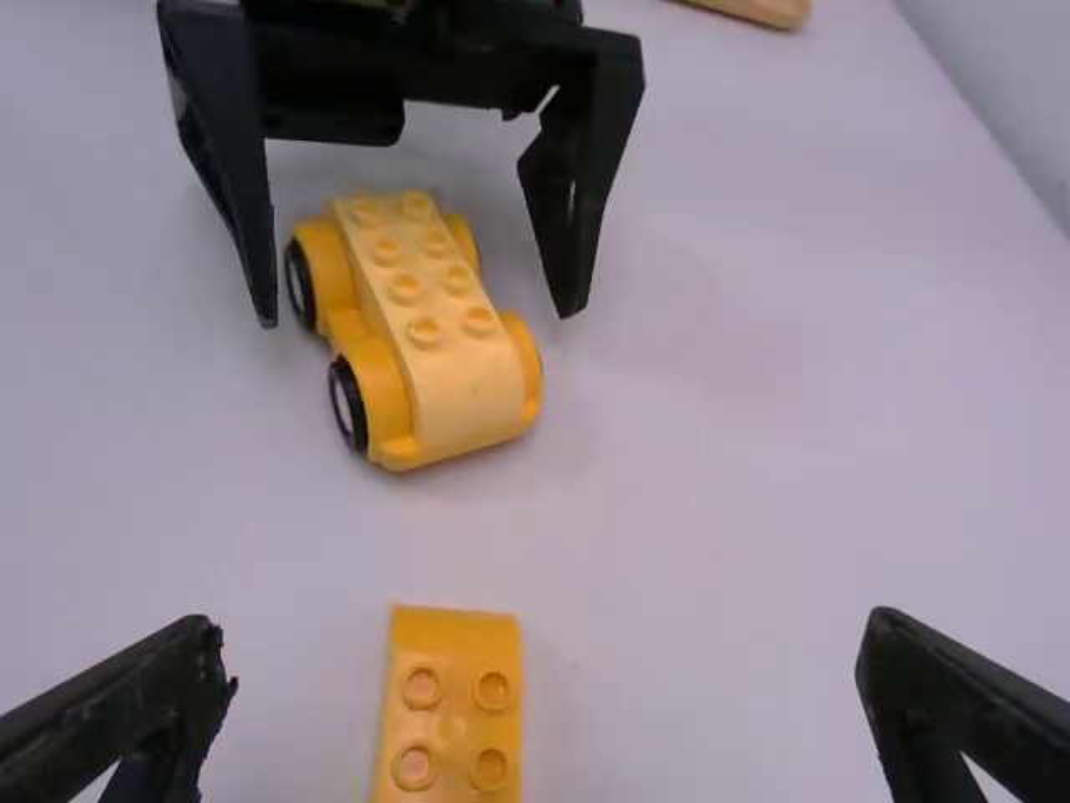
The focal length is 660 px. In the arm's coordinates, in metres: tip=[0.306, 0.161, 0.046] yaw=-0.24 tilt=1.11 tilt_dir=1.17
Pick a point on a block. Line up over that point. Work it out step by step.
Block: pixel (447, 703)
Spot straight below the gripper: (459, 730)
Offset right in the image ≈ -0.003 m
Offset up in the image ≈ 0.005 m
Image right, in the arm's axes = (cos(yaw), sin(yaw)) = (cos(-0.24), sin(-0.24)) = (0.971, -0.238)
Image up, in the arm's axes = (-sin(yaw), cos(yaw)) = (0.238, 0.971)
Move = offset right × image right + offset up × image up = -0.003 × (0.971, -0.238) + 0.005 × (0.238, 0.971) = (-0.002, 0.006) m
New position = tip + move = (0.306, 0.161) + (-0.002, 0.006) = (0.304, 0.167) m
Distance to move = √((-0.002)² + 0.006²) = 0.006 m
Lined up already (within 0.02 m)? 0.006 < 0.02, so yes
